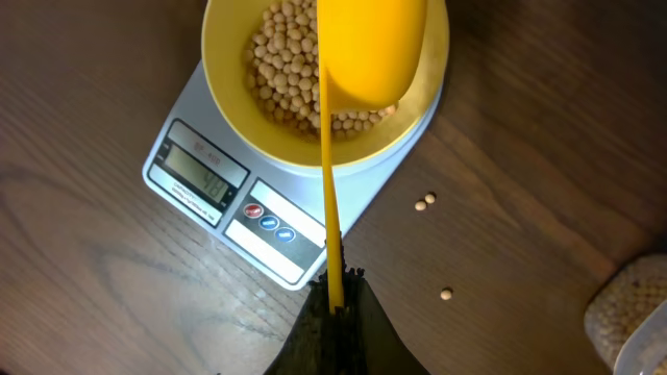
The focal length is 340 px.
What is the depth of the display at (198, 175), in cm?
25.0
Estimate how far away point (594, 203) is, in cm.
23.3
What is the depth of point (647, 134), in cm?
22.3
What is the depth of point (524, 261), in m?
0.245
